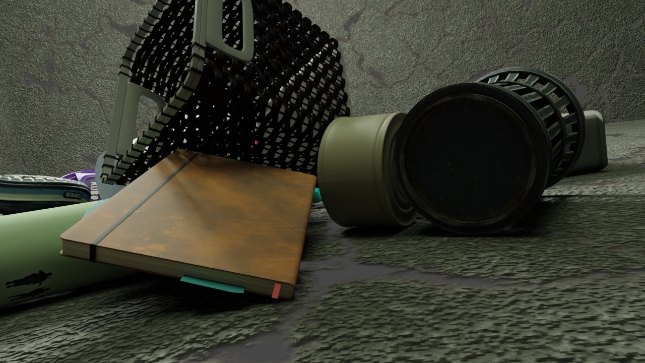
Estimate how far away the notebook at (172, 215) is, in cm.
41.1
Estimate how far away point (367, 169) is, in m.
0.481
